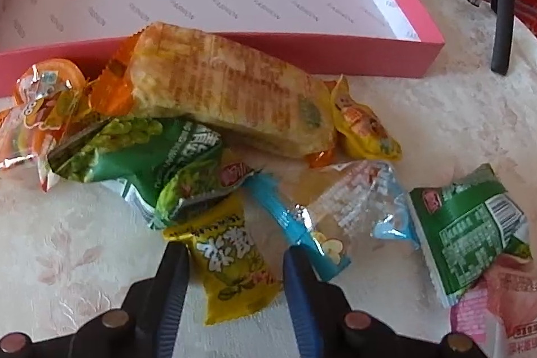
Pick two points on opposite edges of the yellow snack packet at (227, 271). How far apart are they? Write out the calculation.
Physical size ≈ 3.9 cm
Endpoints: (200, 214), (248, 315)
Apparent size = √((248 - 200)² + (315 - 214)²) = 112 px
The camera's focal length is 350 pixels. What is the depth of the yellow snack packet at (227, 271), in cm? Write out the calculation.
Depth = focal length · physical size / apparent size = 350 · 3.9 / 112 = 12.2 cm
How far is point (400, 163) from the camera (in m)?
0.158
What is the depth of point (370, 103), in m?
0.174
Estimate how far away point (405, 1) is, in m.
0.192
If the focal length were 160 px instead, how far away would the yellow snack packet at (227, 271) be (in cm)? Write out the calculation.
Depth = focal length · physical size / apparent size = 160 · 3.9 / 112 = 5.6 cm
